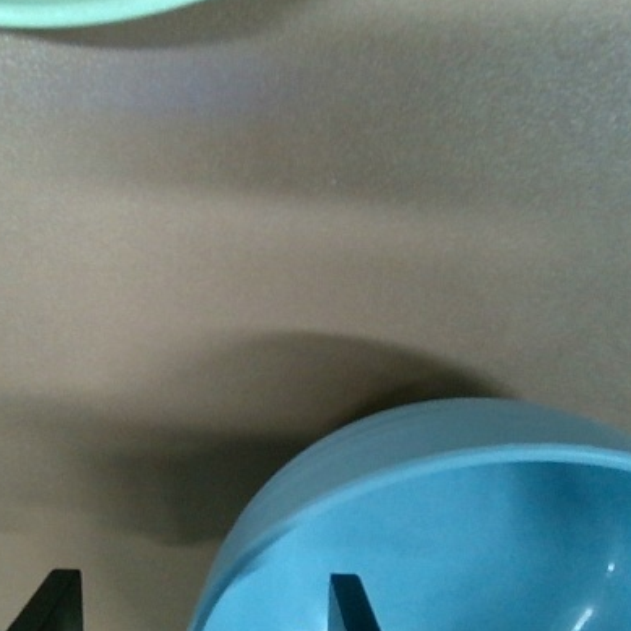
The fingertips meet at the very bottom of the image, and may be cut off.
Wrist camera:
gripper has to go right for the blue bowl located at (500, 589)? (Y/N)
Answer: Y
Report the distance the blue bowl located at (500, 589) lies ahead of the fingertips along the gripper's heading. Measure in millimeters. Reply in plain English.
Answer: In the gripper's forward direction, the gap from the tips to the blue bowl located at (500, 589) measures 31 mm.
